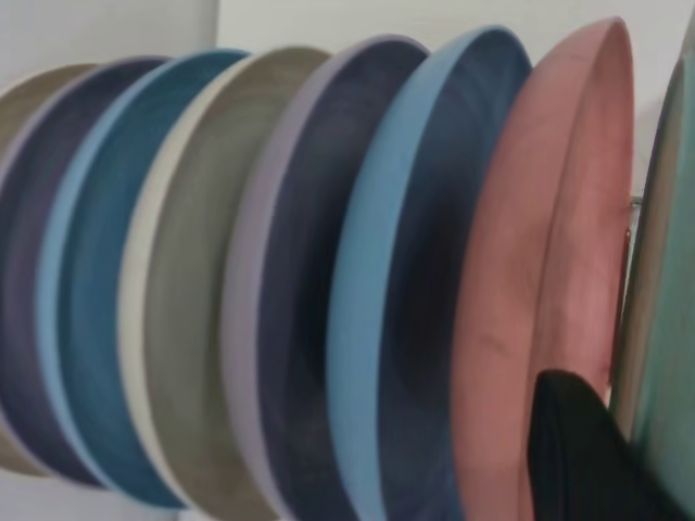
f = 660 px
| point (619,178) z-depth | 0.29m. |
| less depth (point (213,18) vs point (661,54)) | Point (661,54). |
| distance camera to point (640,38) | 0.33m. |
| closer one (point (564,24), point (242,28)) | Point (564,24). |
| point (450,22) depth estimate | 0.37m. |
